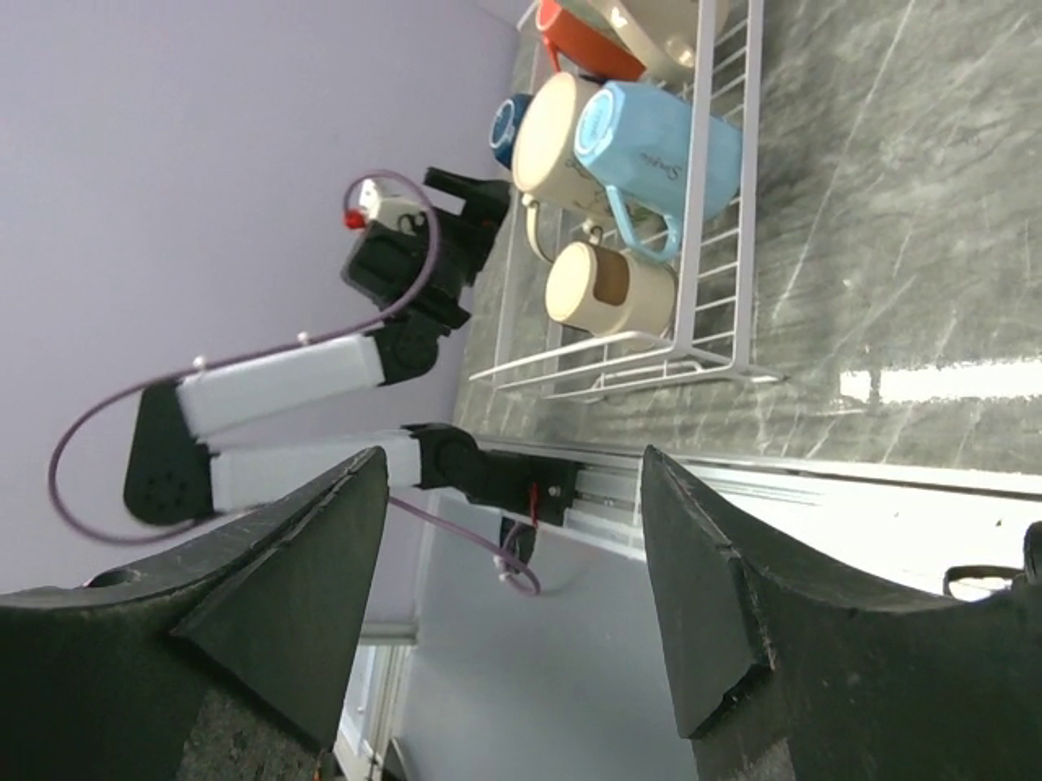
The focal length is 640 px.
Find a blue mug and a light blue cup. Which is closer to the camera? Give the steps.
Blue mug: at (508, 117), depth ≈ 60.2 cm
Light blue cup: at (635, 126), depth ≈ 43.5 cm
Comparison: 43.5 < 60.2
Answer: light blue cup
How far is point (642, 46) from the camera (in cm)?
49.8
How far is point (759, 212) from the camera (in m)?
0.515
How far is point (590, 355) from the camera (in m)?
0.689
